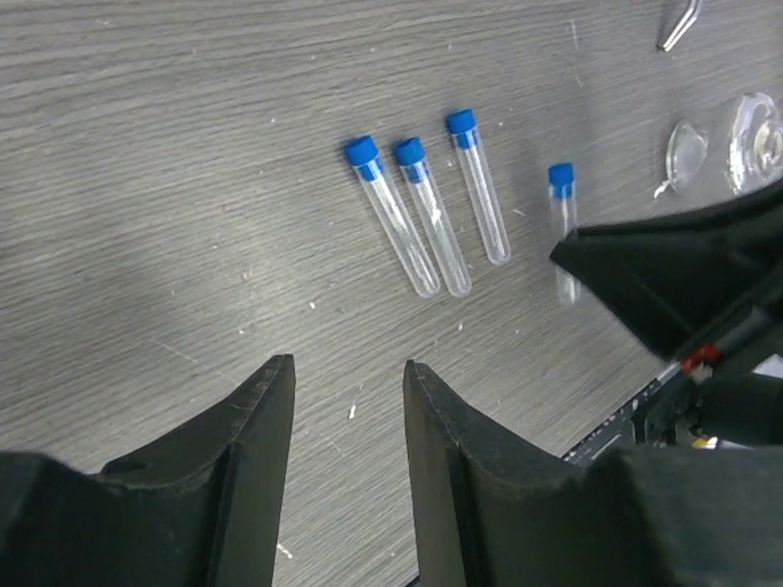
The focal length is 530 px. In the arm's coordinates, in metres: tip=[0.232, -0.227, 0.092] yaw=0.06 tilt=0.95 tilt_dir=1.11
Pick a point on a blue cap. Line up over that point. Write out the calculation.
Blue cap: pixel (561, 174)
Where the gripper would land: (236, 333)
Error right in the picture ≈ 0.163 m
Error up in the picture ≈ 0.075 m
Picture right, in the arm's axes = (cos(yaw), sin(yaw)) = (cos(0.06), sin(0.06)) = (0.998, 0.060)
Picture up, in the arm's axes = (-sin(yaw), cos(yaw)) = (-0.060, 0.998)
Move = error right × picture right + error up × picture up = 0.163 × (0.998, 0.060) + 0.075 × (-0.060, 0.998) = (0.158, 0.085) m
New position = tip + move = (0.232, -0.227) + (0.158, 0.085) = (0.390, -0.142) m
Distance to move = √(0.158² + 0.085²) = 0.179 m
Lined up before the move (within 0.02 m)? 0.179 ≥ 0.02, so no
